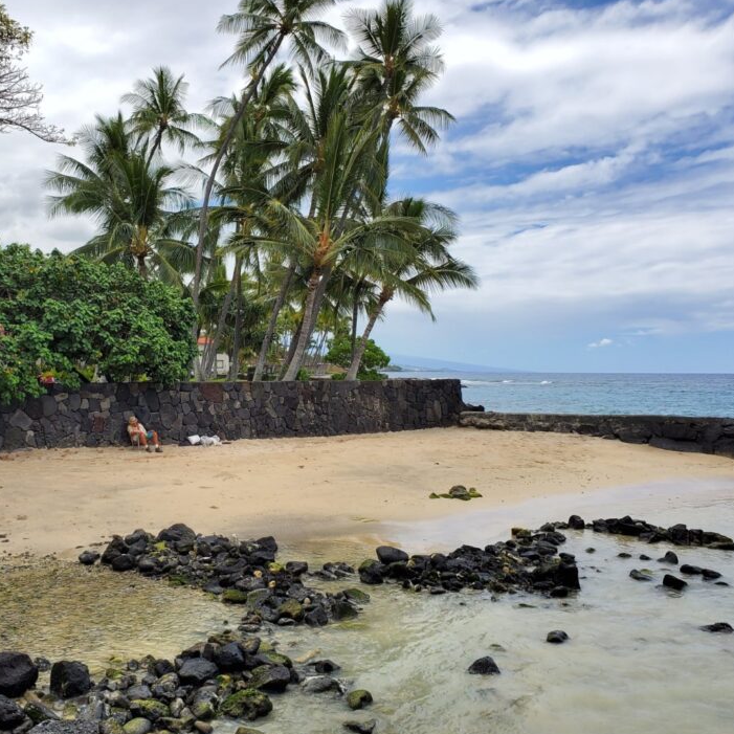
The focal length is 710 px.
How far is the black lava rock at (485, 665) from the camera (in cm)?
418.4
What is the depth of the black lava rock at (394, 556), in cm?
619.9
